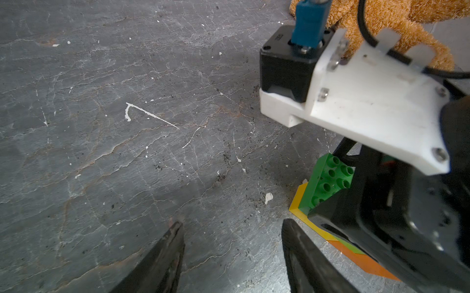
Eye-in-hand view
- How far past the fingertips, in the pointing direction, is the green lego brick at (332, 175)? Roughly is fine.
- It's 0.07 meters.
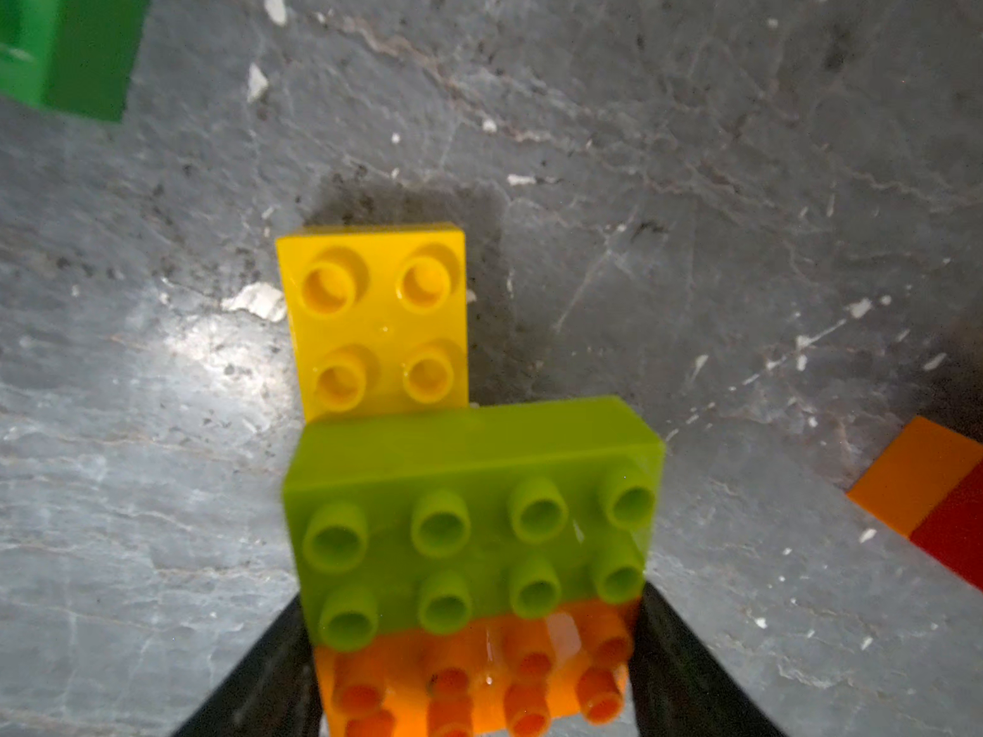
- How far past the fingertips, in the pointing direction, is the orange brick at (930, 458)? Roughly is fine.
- It's 0.04 meters.
